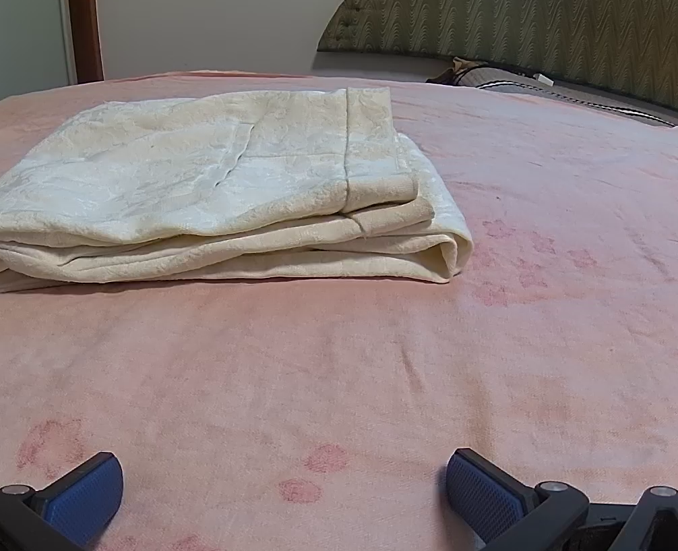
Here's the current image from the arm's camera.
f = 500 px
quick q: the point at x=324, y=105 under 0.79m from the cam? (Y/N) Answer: Y
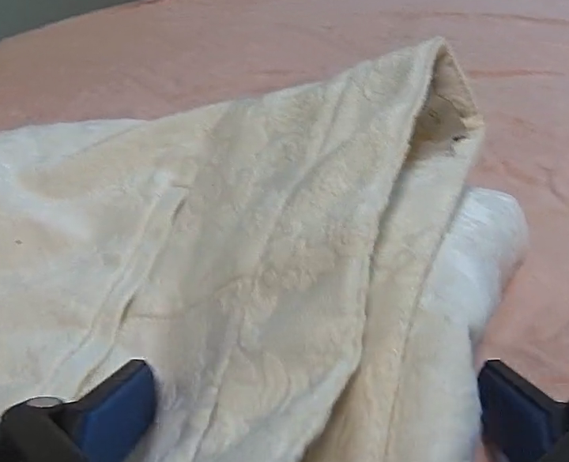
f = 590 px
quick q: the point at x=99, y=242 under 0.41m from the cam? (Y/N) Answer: Y
